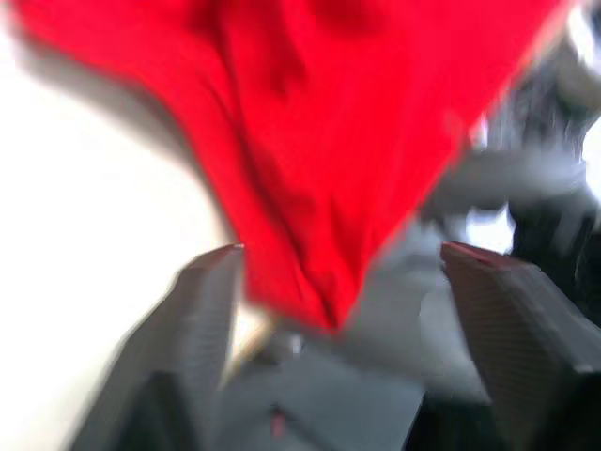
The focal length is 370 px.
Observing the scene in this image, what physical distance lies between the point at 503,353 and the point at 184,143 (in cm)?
11.6

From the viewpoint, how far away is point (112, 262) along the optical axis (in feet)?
0.381

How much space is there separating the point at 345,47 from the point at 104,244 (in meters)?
0.102

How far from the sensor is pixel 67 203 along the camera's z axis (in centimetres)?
11.7

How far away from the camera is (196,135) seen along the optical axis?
133mm

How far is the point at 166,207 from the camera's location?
0.126 meters

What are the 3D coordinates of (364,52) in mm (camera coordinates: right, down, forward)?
(22, -59, 126)

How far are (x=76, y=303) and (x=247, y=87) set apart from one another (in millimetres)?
91

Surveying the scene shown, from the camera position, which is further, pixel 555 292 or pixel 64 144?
pixel 64 144

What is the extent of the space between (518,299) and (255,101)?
10.7 centimetres

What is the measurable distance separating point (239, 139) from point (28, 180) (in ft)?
0.224

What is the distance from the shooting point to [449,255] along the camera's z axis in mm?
92

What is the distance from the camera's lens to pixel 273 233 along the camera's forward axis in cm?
13.5

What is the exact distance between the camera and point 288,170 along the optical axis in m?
0.127

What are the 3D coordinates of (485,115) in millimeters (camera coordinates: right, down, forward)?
(75, -44, 147)

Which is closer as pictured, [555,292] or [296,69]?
[555,292]

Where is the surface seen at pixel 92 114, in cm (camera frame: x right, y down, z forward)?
(-7.1, -3.8, 12.7)

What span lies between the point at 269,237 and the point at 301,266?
16 mm

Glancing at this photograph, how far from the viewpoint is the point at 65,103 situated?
0.125 metres

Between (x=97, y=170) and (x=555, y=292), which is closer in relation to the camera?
(x=555, y=292)

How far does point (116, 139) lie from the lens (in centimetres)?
12.7
